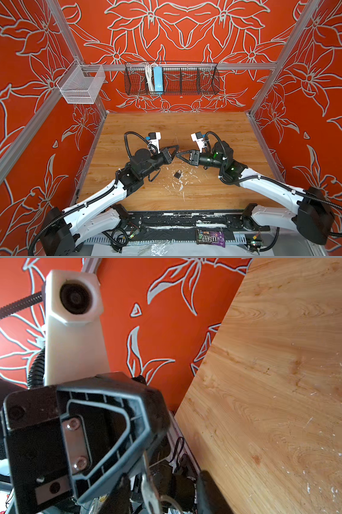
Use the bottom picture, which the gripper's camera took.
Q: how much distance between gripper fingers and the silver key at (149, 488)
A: 0.8 centimetres
